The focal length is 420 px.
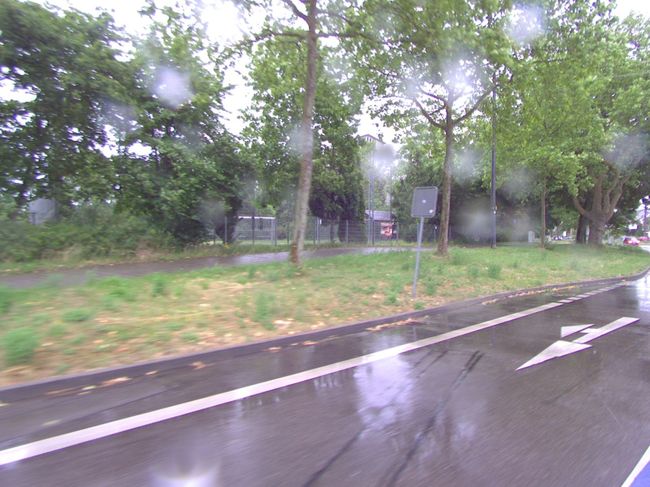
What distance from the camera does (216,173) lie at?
1663 centimetres

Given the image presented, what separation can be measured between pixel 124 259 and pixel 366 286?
28.3 feet

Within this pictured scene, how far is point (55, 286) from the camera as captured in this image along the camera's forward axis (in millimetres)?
7787

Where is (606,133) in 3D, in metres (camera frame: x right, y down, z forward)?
(15.54, -5.83, 23.15)

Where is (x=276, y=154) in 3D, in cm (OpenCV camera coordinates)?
(-243, -432, 2127)

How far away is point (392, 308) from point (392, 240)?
18.8 metres

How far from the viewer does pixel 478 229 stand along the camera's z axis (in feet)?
123

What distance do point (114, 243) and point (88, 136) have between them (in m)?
4.18

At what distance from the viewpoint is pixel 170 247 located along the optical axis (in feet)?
52.7

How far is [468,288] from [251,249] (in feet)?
32.9

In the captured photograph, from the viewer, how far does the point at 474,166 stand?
33913mm

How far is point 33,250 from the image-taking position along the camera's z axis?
41.4ft

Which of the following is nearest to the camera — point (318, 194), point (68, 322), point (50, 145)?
point (68, 322)

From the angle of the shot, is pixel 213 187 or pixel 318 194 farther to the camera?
pixel 318 194

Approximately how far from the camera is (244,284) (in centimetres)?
909

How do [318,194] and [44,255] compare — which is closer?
[44,255]

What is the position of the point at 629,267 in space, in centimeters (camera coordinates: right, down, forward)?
(1297, 100, 1785)

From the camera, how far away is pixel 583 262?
61.4 feet

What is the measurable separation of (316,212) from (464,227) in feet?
50.3

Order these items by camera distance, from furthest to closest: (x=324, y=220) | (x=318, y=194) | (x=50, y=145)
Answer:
(x=324, y=220)
(x=318, y=194)
(x=50, y=145)

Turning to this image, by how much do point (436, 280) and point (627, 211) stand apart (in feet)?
134

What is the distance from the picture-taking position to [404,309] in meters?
8.56
